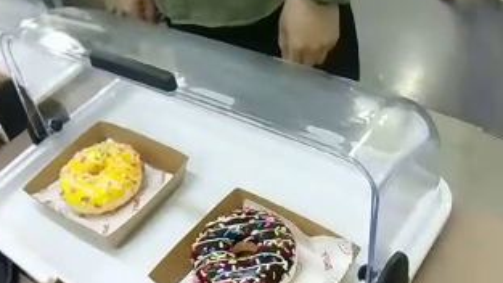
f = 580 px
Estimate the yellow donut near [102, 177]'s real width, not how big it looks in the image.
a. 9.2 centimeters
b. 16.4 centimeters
a

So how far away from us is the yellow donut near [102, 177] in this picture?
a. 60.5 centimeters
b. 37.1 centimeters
a

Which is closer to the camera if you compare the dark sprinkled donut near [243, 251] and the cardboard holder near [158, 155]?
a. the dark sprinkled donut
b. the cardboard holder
a

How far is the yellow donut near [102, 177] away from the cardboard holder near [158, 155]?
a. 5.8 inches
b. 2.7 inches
b

